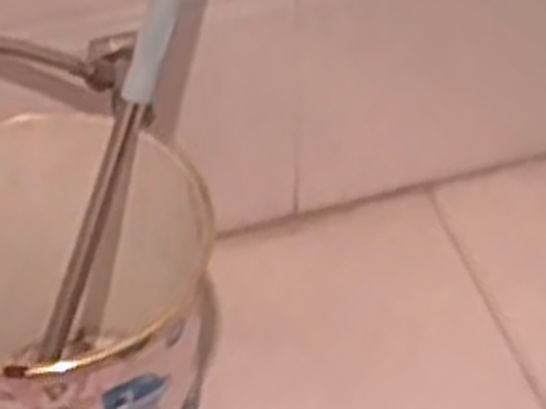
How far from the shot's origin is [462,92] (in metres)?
1.245

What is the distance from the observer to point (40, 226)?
103.7cm

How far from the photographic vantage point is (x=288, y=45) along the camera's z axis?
110.1 centimetres

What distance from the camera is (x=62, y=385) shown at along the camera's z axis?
0.827 metres

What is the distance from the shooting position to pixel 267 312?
1145mm

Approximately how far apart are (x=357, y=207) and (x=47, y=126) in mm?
403

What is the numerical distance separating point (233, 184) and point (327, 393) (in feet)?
0.728

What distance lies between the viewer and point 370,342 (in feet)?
3.745

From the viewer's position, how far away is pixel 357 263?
1201 mm

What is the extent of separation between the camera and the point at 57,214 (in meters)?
1.037

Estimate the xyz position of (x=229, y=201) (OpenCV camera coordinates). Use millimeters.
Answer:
(-44, -3, 1189)

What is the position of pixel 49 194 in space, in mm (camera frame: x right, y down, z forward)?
(-194, -9, 1022)

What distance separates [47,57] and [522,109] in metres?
0.537

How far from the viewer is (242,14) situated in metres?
1.056

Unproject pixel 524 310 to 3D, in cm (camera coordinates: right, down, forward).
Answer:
(24.1, 10.2, 118.2)

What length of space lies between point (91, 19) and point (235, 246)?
32.0 cm
